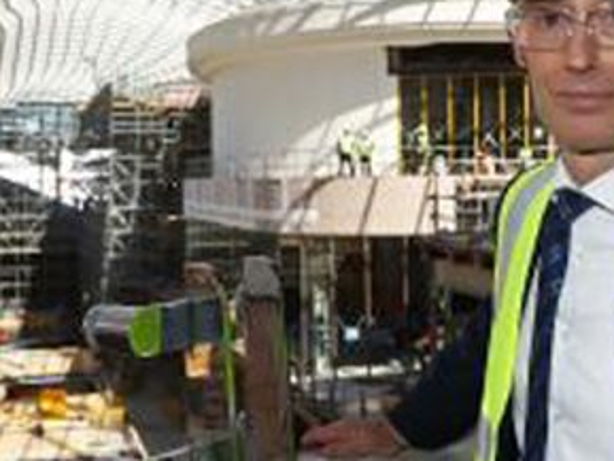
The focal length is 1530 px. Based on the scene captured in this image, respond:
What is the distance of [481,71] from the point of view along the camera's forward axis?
4013 cm

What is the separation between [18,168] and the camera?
76.0 meters

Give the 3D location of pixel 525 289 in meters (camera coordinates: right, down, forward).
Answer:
(0.30, 0.08, 2.07)

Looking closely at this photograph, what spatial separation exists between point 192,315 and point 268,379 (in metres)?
0.18

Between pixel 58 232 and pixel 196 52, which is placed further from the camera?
pixel 58 232

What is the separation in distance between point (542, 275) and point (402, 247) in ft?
129

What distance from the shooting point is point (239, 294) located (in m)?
2.81

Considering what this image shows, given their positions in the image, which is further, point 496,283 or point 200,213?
point 200,213

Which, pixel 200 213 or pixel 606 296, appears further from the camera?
pixel 200 213

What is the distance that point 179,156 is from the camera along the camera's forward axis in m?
67.1

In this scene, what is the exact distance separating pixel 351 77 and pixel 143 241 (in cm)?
2806

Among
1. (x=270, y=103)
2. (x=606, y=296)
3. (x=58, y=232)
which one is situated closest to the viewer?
(x=606, y=296)

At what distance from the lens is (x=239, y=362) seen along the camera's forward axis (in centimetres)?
280

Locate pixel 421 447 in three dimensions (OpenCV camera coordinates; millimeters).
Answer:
(220, 416, 2931)

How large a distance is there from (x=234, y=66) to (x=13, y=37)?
27.3m

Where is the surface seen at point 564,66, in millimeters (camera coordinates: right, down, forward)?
(330, -210, 1965)

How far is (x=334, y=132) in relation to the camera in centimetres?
4093

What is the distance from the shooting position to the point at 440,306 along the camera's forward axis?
2239 cm

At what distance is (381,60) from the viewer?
4047 cm

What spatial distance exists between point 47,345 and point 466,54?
2832 cm

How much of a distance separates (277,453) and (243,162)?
1619 inches

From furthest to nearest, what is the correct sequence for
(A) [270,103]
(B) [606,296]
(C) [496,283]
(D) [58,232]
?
(D) [58,232] → (A) [270,103] → (C) [496,283] → (B) [606,296]

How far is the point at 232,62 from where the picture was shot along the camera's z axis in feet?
145
